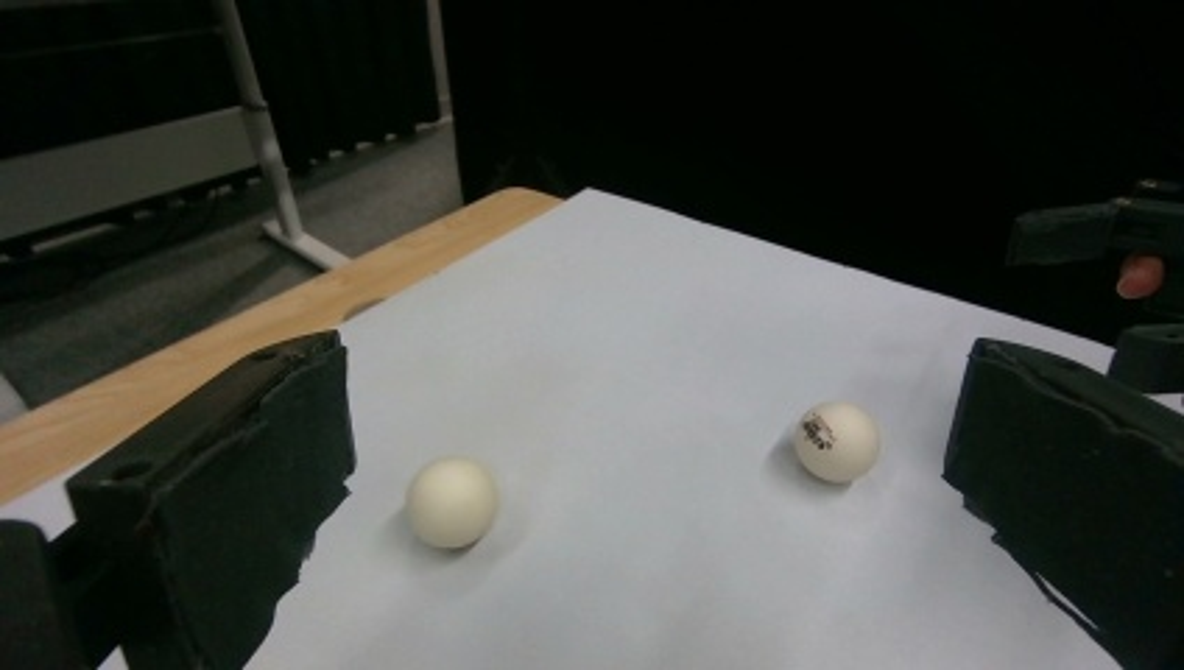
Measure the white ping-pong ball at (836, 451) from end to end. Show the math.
Physical size ≈ 3.7 cm
Edges: (836, 403), (836, 481)
Apparent size = 481 − 403 = 78 px
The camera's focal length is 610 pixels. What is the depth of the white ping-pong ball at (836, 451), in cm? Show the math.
Depth = focal length × physical size / apparent size = 610 × 3.7 / 78 = 28.9 cm
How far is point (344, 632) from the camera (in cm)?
23.8
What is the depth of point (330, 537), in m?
0.273
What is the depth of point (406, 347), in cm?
38.5
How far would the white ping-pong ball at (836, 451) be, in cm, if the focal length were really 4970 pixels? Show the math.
Depth = focal length × physical size / apparent size = 4970 × 3.7 / 78 = 235.8 cm
